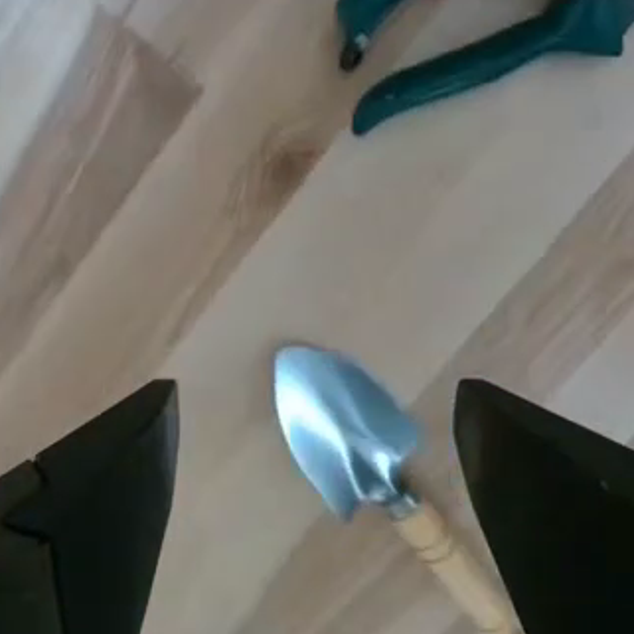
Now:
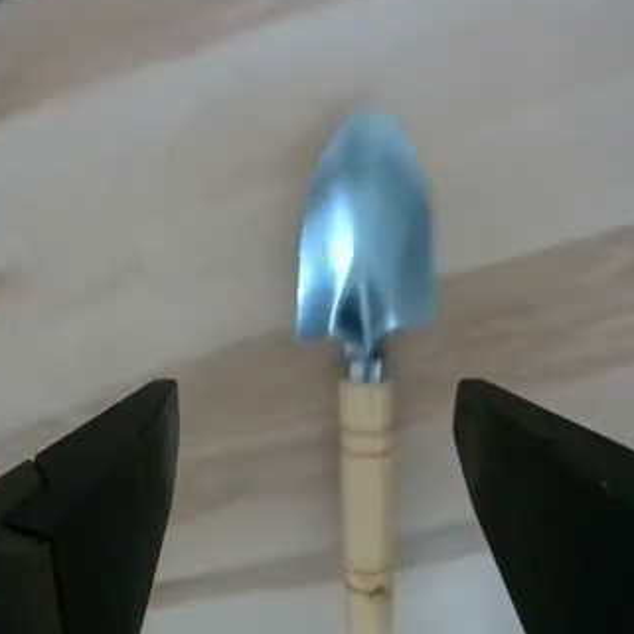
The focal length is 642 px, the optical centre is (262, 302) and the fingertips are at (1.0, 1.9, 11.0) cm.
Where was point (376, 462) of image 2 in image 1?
[451, 559]
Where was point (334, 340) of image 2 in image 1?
[368, 500]
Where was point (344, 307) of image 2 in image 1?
[357, 469]
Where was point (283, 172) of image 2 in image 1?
[254, 429]
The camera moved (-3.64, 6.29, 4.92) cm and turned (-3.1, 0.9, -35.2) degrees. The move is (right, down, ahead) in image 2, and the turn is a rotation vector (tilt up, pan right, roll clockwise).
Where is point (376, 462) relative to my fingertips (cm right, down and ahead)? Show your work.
Same point in image 1: (451, 559)
Lens distortion: small
Corrected for the turn = (451, 559) rotated by (3.1, -0.9, 35.2) degrees = (269, 578)
Parallax in y = 578 - 462 = 116 px
Pixels from centre = 578 - 302 = 276 px
Depth = (focal length * move down - pixels from centre * move ahead) / parallax = (642 * 6.29 - 276 * 4.92) / 116 = (4038.18 - 1357.92) / 116 = 2680.26 / 116 = 23.1 cm
Right of the camera = (x - centre x) * depth / focal length = (376 - 262) * 23.1 / 642 = 4.1 cm
Down from the camera = (y - centre y) * depth / focal length = (462 - 302) * 23.1 / 642 = 5.8 cm
From the fingertips = (right, down, depth) - fingertips = (4.1, 5.8, 23.1) - (1.0, 1.9, 11.0) = (3.1, 3.9, 12.1) cm
Is that point where the fingertips would close? no
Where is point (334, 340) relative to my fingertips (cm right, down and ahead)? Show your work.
Same point in image 1: (368, 500)
Lens distortion: small
Corrected for the turn = (368, 500) rotated by (3.1, -0.9, 35.2) degrees = (236, 486)
Parallax in y = 486 - 340 = 146 px
Pixels from centre = 486 - 302 = 184 px
Depth = (focal length * move down - pixels from centre * move ahead) / parallax = (642 * 6.29 - 184 * 4.92) / 146 = (4038.18 - 905.28) / 146 = 3132.9 / 146 = 21.5 cm
Right of the camera = (x - centre x) * depth / focal length = (334 - 262) * 21.5 / 642 = 2.4 cm
Down from the camera = (y - centre y) * depth / focal length = (340 - 302) * 21.5 / 642 = 1.3 cm
From the fingertips = (right, down, depth) - fingertips = (2.4, 1.3, 21.5) - (1.0, 1.9, 11.0) = (1.4, -0.6, 10.5) cm
Is that point where the fingertips would close? no
